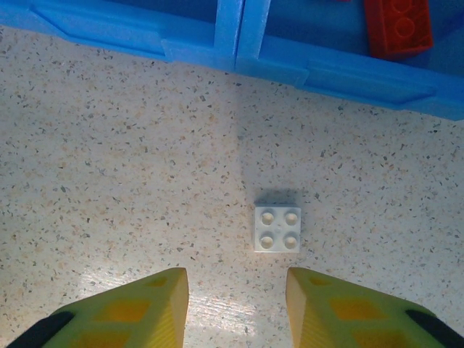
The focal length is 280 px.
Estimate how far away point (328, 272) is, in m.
0.216
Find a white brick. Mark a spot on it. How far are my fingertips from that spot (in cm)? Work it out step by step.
Where the fingertips would meet: pixel (237, 282), depth: about 9.3 cm
White brick: pixel (277, 229), depth: about 19.4 cm
Forward = object depth - fingertip depth = 19.4 - 9.3 = 10.1 cm
Right of the fingertips: about 2.9 cm
Down from the fingertips: about 0.1 cm
Total distance = sqrt(forward^2 + right^2 + down^2) = sqrt(10.1^2 + 2.9^2 + 0.1^2) = 10.5 cm
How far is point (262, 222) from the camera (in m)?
0.190
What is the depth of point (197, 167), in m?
0.211
